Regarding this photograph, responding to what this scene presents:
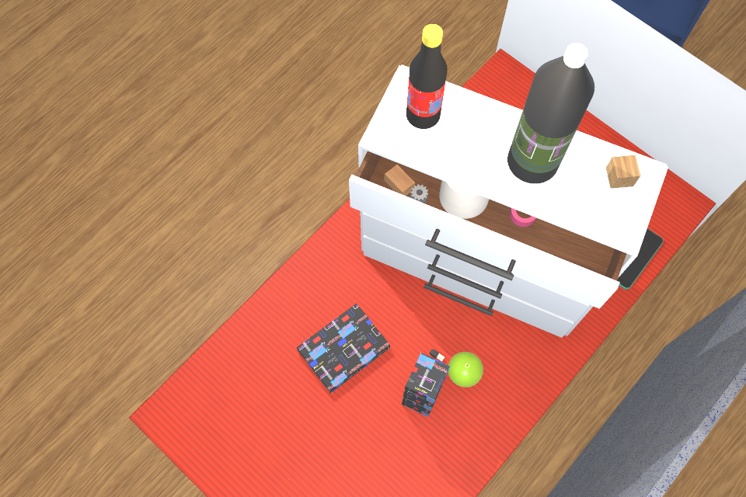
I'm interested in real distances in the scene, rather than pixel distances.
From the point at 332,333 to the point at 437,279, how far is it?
10.16 inches

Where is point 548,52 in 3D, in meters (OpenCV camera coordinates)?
(0.421, -0.471, 1.906)

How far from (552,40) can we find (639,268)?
568 millimetres

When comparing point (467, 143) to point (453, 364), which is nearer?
point (467, 143)

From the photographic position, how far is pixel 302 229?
2.799m

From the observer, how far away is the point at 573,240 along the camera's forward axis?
1.431 meters

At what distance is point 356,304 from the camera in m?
1.751

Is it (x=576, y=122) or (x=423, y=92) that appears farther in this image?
(x=423, y=92)

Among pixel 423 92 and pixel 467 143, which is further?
pixel 467 143

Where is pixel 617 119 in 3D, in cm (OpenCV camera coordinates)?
(58.7, -31.1, 190.6)

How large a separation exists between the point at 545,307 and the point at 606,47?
59.9cm

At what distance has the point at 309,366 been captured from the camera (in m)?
1.723

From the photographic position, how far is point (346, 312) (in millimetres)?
1744

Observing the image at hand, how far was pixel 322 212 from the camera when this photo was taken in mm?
2823

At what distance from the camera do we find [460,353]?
168.4 cm

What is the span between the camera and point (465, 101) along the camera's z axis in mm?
1398

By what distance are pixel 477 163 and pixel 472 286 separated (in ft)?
1.080
